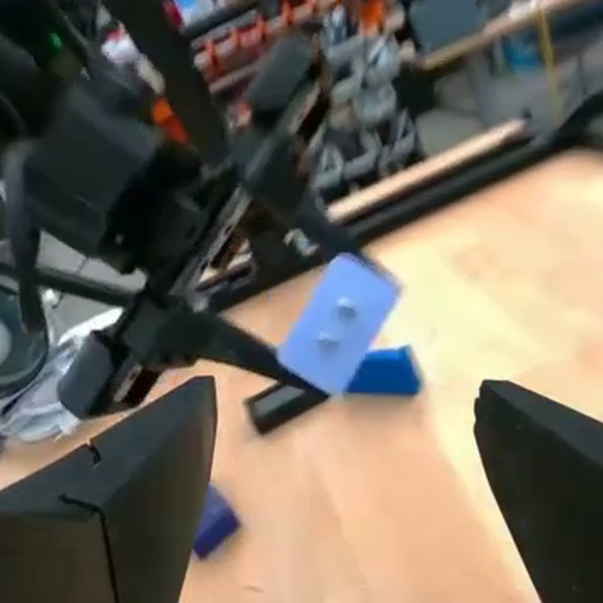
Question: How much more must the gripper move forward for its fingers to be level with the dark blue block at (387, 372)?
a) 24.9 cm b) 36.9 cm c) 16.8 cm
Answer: a

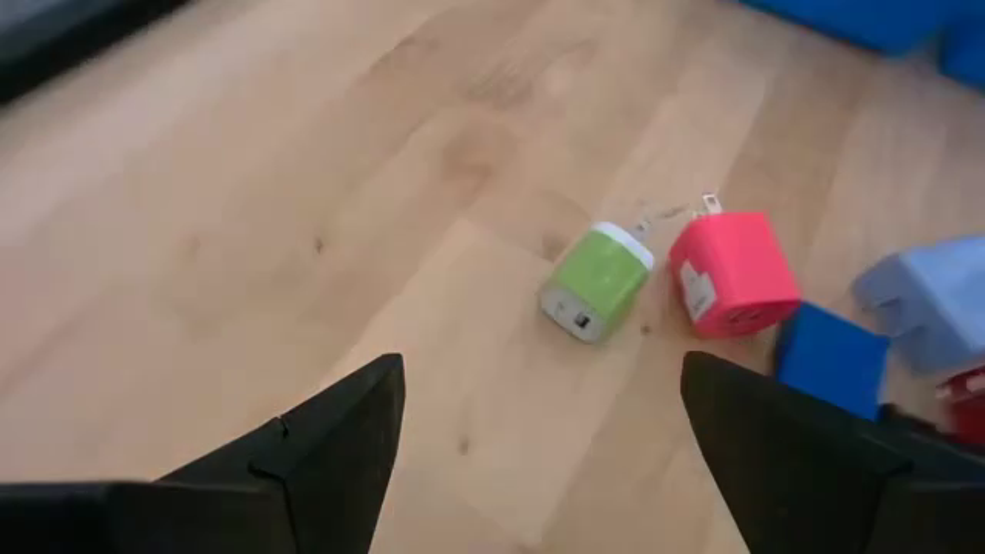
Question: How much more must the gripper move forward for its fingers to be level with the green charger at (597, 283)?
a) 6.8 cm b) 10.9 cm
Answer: a

